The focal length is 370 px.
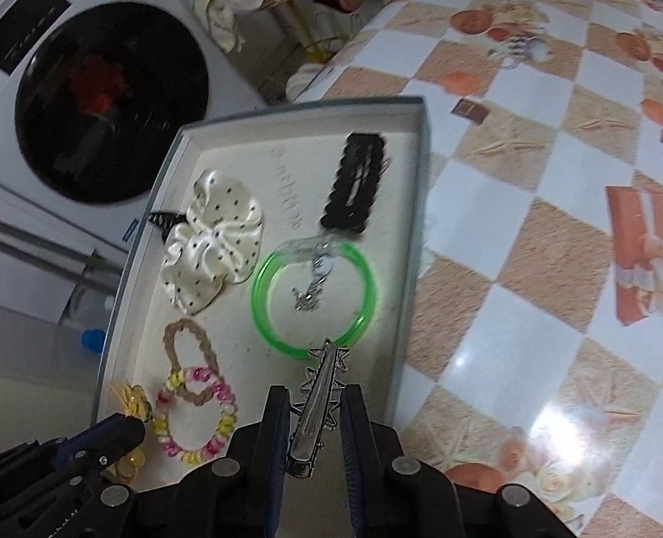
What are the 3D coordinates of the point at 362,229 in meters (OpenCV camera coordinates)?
(0.018, -0.023, 0.212)

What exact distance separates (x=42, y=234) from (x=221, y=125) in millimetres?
689

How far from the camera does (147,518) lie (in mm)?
55

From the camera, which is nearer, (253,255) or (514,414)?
(514,414)

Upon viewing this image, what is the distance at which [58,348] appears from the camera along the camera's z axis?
0.671m

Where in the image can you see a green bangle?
[313,292]

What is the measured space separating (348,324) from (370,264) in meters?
0.039

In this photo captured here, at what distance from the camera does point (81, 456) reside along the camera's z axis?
13.5cm

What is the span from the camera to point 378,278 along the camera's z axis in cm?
21.7

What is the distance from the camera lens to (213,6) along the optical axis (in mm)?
659

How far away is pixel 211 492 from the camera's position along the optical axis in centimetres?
6.0

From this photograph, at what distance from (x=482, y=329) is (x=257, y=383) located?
5.50 inches

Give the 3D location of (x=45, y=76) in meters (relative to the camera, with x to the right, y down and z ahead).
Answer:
(-0.555, -0.410, 0.482)

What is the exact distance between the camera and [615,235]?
0.178 metres

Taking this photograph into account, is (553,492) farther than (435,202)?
No

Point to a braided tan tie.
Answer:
(191, 351)

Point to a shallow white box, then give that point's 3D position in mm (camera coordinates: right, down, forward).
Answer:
[413, 233], at (45, -20, 198)

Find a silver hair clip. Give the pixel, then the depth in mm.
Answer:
(318, 403), 126 mm

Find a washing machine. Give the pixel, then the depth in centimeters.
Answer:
(84,98), 58.4 centimeters

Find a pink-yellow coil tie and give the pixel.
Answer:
(198, 417)

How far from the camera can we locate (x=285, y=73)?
1219 mm

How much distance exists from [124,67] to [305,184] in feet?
2.264

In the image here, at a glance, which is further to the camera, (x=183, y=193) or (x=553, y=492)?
(x=183, y=193)
